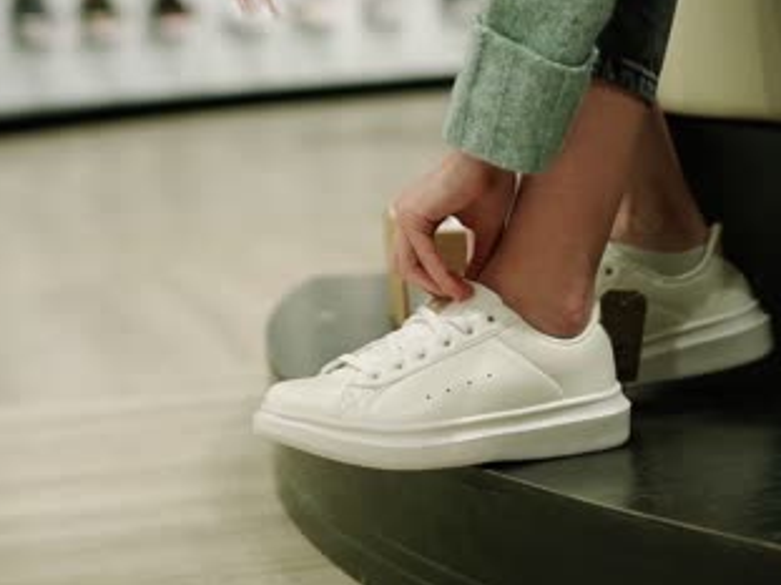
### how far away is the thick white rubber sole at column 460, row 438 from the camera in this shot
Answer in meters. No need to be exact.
1.8 metres.

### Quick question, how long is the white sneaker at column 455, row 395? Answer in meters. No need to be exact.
0.3 metres.

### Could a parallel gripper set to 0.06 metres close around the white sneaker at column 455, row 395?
Nope.

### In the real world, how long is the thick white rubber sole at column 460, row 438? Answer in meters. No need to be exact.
0.3 metres.

